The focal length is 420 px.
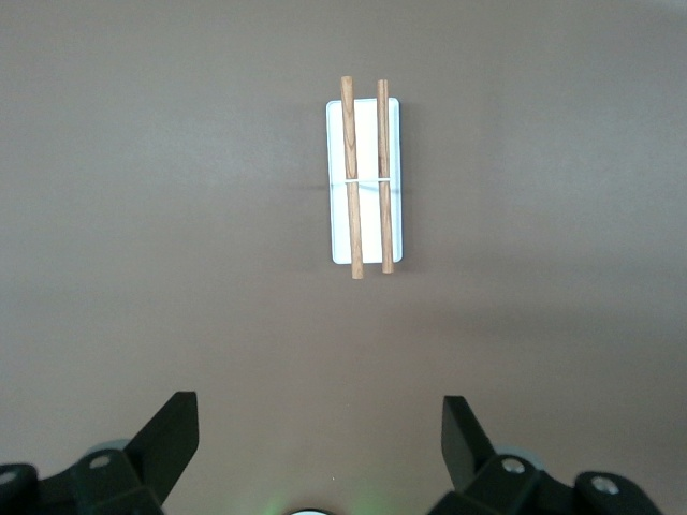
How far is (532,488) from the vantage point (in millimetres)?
99

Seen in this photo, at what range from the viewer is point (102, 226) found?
0.652 meters

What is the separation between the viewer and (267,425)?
0.689 meters

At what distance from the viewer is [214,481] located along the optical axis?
0.708 m

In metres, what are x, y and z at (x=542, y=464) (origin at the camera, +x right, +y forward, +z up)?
(0.320, 0.674, -0.330)

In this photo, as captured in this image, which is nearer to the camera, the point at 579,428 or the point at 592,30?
the point at 592,30

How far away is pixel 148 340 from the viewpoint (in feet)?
2.220

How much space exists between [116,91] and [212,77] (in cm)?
14.9

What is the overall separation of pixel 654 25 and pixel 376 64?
1.278 feet

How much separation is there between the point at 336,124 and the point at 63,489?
0.566m

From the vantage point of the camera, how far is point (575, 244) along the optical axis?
62.4 cm

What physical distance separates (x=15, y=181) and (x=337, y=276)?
52.7 cm

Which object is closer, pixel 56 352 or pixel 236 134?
pixel 236 134

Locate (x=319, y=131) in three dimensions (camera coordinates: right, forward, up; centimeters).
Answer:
(-4.1, 61.8, 19.4)

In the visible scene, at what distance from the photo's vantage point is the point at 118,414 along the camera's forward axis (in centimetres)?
69.8

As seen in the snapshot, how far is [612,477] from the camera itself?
0.334ft

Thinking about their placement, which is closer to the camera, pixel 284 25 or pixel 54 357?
pixel 284 25
